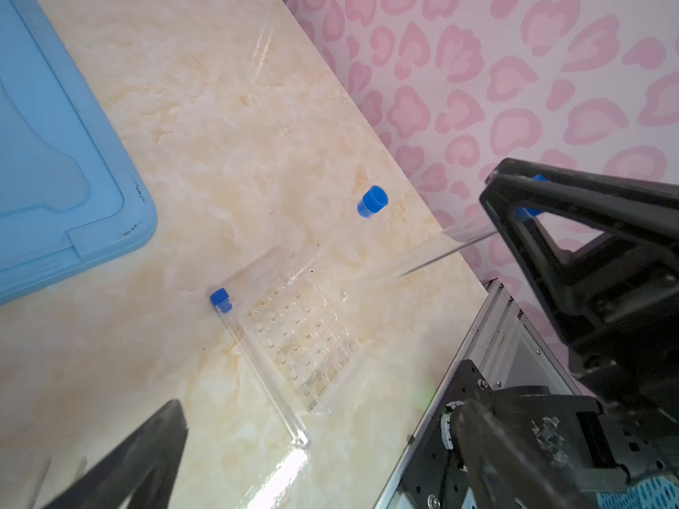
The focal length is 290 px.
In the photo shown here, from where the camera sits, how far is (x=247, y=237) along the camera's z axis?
319 mm

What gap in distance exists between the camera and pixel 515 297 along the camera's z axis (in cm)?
58.3

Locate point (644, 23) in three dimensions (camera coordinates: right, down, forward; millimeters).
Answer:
(364, -260, 369)

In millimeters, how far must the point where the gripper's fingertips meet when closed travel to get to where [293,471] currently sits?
210

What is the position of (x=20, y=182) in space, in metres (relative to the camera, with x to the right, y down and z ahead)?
(-0.257, -0.055, 0.211)

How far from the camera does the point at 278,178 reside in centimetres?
37.8

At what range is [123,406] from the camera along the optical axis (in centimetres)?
20.6

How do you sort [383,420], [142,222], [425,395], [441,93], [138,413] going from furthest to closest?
[441,93] → [425,395] → [383,420] → [142,222] → [138,413]

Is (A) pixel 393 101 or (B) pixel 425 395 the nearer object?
(B) pixel 425 395

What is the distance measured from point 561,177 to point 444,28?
1.566ft

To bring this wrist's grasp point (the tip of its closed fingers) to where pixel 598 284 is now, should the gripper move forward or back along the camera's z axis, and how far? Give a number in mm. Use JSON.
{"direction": "forward", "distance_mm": 37}

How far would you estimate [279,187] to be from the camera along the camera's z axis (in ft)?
1.224

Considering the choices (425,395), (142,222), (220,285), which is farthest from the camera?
(425,395)

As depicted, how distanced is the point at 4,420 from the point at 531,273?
324 mm

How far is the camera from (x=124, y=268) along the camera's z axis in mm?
240

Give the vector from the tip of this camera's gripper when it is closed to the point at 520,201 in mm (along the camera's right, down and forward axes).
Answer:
(89, -73, 42)

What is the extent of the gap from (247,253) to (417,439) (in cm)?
27.9

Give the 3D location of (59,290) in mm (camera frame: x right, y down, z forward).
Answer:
(-222, 27, 210)

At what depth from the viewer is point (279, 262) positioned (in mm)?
329

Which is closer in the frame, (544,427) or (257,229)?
(544,427)

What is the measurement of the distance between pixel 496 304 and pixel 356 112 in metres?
0.426

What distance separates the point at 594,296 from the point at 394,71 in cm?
54.7

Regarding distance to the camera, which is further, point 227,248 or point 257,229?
point 257,229

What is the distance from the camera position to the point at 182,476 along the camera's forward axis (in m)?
0.210

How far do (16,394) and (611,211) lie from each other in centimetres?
34.5

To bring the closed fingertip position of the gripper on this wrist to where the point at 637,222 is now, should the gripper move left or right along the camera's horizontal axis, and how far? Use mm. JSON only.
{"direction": "right", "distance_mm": 118}

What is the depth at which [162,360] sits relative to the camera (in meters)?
0.230
